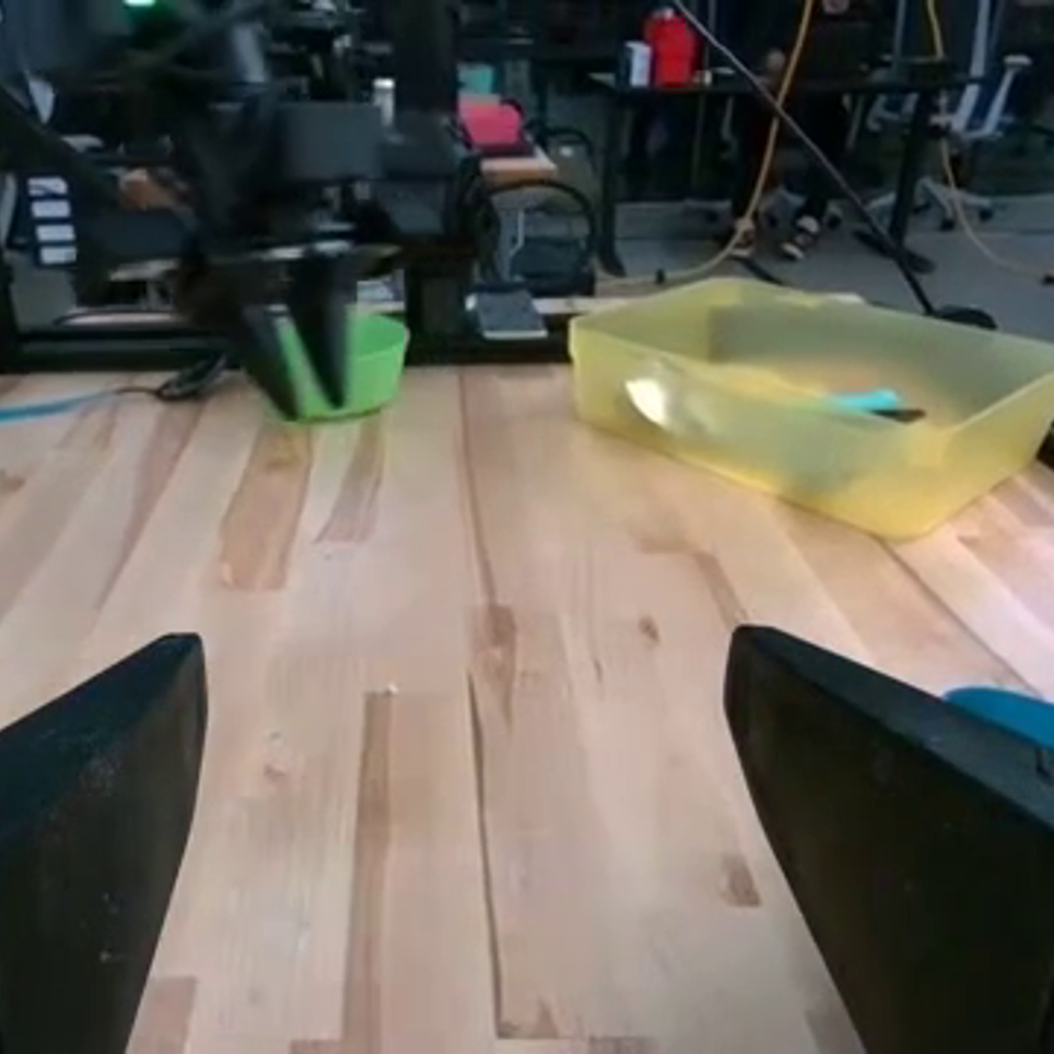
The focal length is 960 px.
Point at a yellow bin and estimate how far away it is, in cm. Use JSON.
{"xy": [718, 382], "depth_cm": 54.2}
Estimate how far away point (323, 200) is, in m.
0.457
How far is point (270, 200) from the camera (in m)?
0.441
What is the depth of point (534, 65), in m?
4.049
